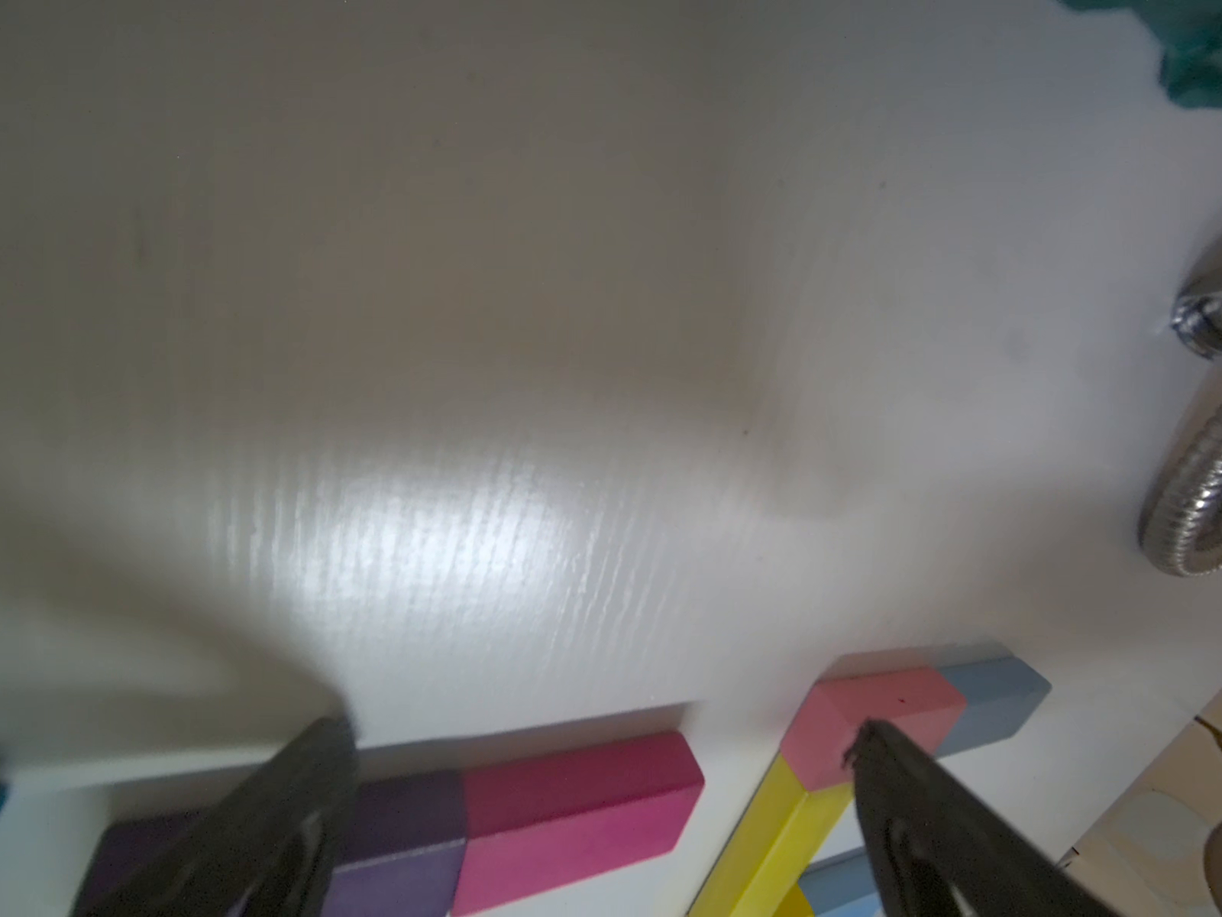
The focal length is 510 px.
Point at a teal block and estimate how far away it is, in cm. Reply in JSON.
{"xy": [1000, 685], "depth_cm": 18.5}
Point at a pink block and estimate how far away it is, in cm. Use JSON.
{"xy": [583, 813], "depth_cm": 11.3}
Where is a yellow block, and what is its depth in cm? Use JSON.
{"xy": [781, 832], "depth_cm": 16.4}
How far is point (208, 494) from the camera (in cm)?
6.9
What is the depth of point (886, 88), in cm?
7.9
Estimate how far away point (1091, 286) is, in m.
0.12
